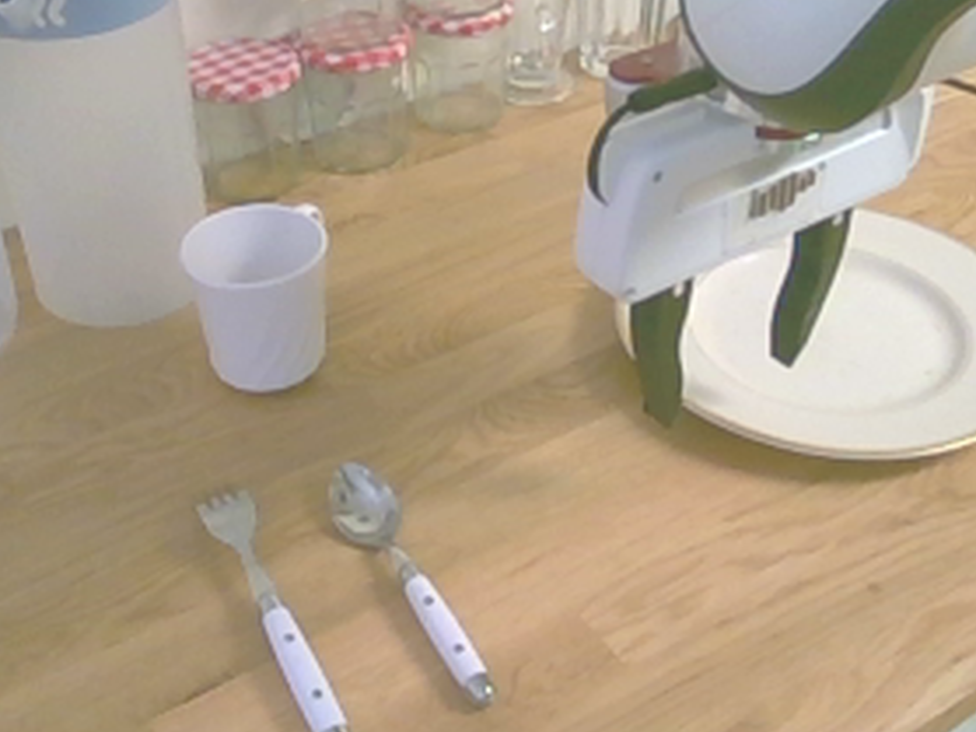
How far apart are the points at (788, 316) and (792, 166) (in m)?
0.117
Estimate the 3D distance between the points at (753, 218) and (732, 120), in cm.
5.8
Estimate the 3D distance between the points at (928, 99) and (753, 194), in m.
0.107
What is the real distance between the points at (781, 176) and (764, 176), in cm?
1.2
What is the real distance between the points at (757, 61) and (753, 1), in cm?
2.0
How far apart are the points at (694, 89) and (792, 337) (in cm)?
19.2
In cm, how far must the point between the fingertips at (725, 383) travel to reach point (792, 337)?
4.4
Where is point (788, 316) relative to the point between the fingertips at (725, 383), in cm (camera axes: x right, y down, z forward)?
3.4, -3.5, 0.2
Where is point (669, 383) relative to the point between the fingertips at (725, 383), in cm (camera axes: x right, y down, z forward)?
-3.6, -0.2, -4.8
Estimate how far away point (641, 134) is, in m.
0.582
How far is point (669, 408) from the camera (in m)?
0.685
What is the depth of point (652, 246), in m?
0.603
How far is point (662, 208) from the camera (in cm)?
59.4
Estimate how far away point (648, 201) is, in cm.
58.6
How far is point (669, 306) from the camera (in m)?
0.643
